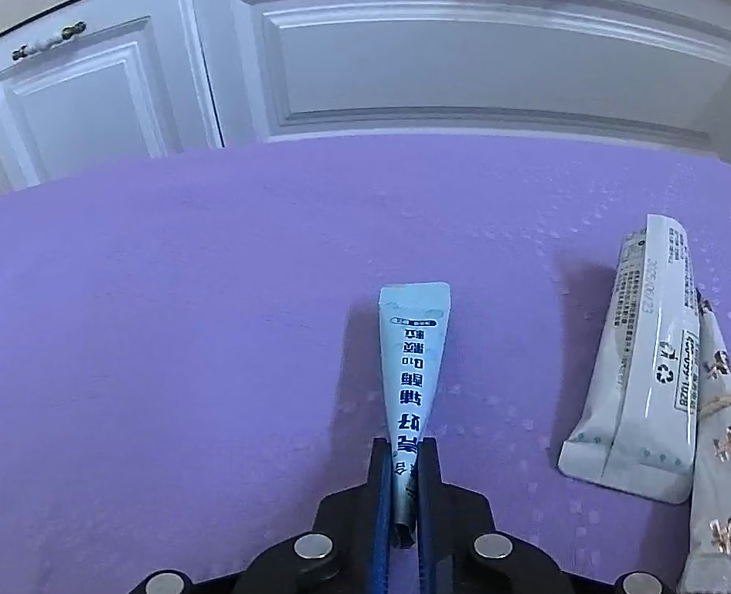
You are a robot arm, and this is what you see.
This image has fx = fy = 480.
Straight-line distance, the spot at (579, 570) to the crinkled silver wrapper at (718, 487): 1.8in.
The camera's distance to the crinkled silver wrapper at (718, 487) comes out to 3.7in.
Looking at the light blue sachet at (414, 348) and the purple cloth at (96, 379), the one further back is the purple cloth.
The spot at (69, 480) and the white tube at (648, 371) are 7.4in apart.
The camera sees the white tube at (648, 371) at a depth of 4.8in.
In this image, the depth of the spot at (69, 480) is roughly 5.1in.
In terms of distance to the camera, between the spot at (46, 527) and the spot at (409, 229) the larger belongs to the spot at (409, 229).
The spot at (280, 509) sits 4.8in from the camera.
